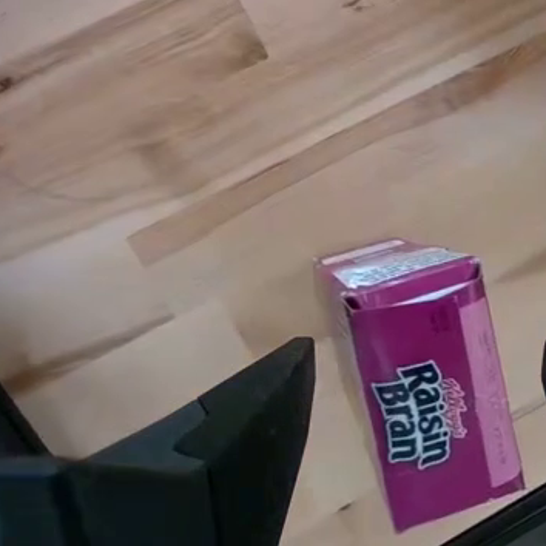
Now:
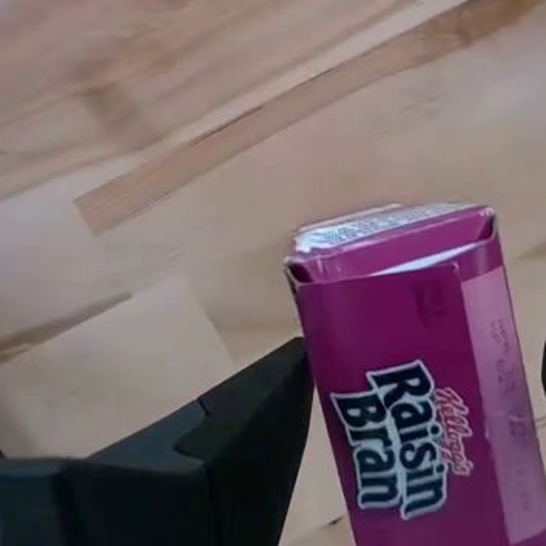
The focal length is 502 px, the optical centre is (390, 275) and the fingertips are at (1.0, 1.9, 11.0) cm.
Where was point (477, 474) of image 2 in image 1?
[469, 437]
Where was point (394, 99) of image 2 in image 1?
[395, 153]
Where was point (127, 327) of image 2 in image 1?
[168, 344]
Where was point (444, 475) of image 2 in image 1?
[448, 438]
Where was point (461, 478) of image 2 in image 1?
[459, 440]
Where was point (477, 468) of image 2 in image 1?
[469, 433]
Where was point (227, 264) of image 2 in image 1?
[257, 288]
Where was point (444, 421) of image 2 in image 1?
[448, 401]
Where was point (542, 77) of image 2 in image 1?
[513, 137]
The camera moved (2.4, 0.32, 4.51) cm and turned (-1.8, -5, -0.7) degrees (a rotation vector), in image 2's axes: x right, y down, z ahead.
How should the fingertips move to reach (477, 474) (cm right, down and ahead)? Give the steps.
In image 1: (469, 437)
Lens distortion: small
Without the rotation = (469, 437) rotated by (1.8, 5, 0.7) degrees = (512, 424)
Disparity in y = 424 − 474 = -50 px
Pixels from centre = 424 − 275 = 149 px
Depth = (focal length × move down − pixels from centre × move ahead) / disparity = (502 × 0.32 − 149 × 4.51) / (-50) = (160.64 − 671.99) / (-50) = -511.35 / (-50) = 10.2 cm
Right of the camera = (x − centre x) × depth / focal length = (477 − 390) × 10.2 / 502 = 1.8 cm
Down from the camera = (y − centre y) × depth / focal length = (474 − 275) × 10.2 / 502 = 4.0 cm
From the fingertips = (right, down, depth) − fingertips = (1.8, 4.0, 10.2) − (1.0, 1.9, 11.0) = (0.8, 2.1, -0.8) cm
Would closing now pinch that exact spot? maybe
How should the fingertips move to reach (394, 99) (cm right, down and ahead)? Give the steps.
In image 1: (395, 153)
Lens distortion: small
Without the rotation = (395, 153) rotated by (1.8, 5, 0.7) degrees = (441, 136)
Disparity in x = 441 − 394 = 47 px
Pixels from centre = 441 − 390 = 51 px
Depth = (focal length × move right − pixels from centre × move ahead) / disparity = (502 × 2.4 − 51 × 4.51) / 47 = (1204.8 − 230.01) / 47 = 974.79 / 47 = 20.7 cm
Right of the camera = (x − centre x) × depth / focal length = (394 − 390) × 20.7 / 502 = 0.2 cm
Down from the camera = (y − centre y) × depth / focal length = (99 − 275) × 20.7 / 502 = -7.3 cm
From the fingertips = (right, down, depth) − fingertips = (0.2, -7.3, 20.7) − (1.0, 1.9, 11.0) = (-0.8, -9.2, 9.7) cm
Would closing now pinch that exact spot? no
